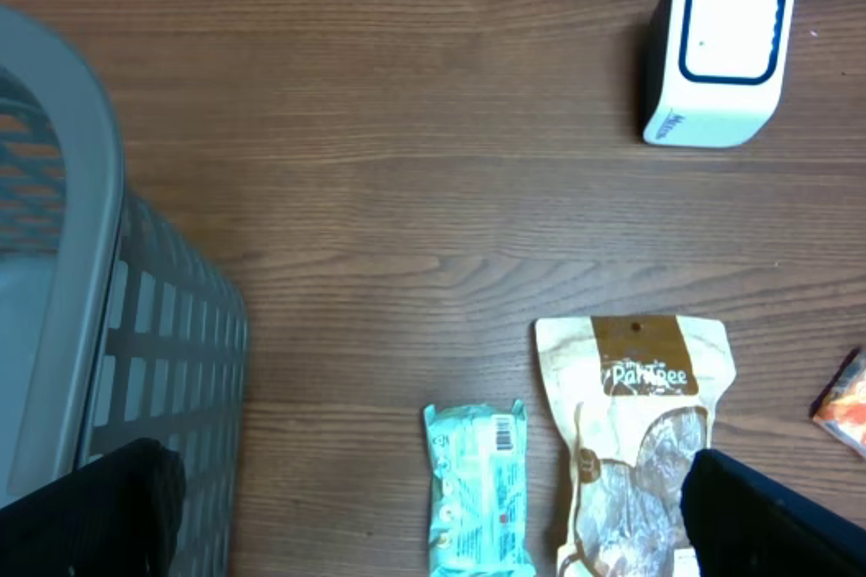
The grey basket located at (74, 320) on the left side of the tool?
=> yes
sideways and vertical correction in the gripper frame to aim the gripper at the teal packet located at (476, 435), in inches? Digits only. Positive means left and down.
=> -1.4, 8.0
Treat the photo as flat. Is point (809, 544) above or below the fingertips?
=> below
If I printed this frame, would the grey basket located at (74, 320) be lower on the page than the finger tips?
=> no
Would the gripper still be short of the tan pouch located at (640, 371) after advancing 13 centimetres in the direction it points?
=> yes
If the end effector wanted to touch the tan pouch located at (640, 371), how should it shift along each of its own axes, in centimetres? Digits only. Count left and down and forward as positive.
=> -15.5, 15.7, 25.2
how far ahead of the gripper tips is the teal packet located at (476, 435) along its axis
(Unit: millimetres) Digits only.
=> 235
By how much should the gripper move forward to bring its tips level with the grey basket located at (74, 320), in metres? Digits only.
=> 0.043
